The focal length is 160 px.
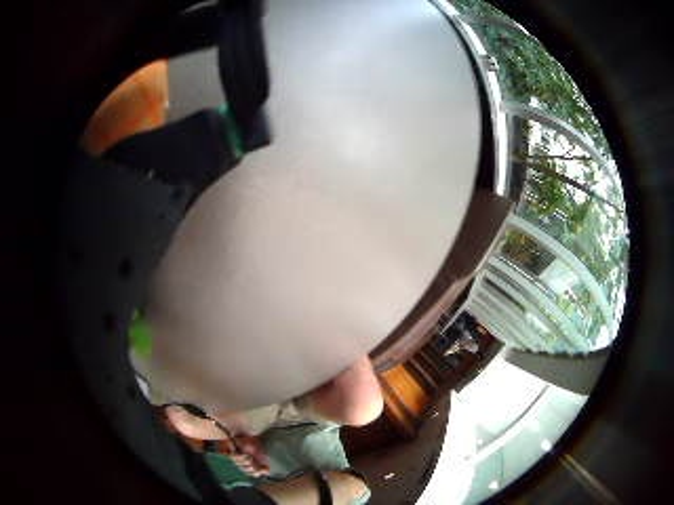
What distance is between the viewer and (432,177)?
0.17m

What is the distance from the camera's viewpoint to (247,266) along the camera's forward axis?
12.6cm

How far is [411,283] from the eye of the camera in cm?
26.3

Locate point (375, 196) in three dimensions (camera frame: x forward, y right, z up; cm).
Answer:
(15.0, 3.3, 4.6)

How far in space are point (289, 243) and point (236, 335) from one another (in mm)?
144

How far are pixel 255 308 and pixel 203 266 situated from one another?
0.234 feet

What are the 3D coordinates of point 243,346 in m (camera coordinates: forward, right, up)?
(0.170, -0.135, -0.141)

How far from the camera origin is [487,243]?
64.7cm

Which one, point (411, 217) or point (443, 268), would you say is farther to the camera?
point (443, 268)

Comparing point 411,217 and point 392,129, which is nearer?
point 392,129

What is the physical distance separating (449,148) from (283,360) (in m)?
0.41

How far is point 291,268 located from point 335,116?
137mm

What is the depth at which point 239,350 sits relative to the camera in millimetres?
170

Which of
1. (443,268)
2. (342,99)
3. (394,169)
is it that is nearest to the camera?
(342,99)

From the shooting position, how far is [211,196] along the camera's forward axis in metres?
0.09

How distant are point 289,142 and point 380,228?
122mm

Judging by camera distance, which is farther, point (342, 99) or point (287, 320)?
point (287, 320)

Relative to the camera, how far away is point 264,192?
107 mm

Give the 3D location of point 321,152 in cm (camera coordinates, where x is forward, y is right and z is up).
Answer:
(11.1, -1.6, 7.0)

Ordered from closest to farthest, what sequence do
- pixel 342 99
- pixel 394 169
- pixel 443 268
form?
1. pixel 342 99
2. pixel 394 169
3. pixel 443 268

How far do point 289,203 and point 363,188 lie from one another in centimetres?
6.7

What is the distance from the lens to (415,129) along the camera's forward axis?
133mm

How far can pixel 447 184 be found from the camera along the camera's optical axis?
191 millimetres
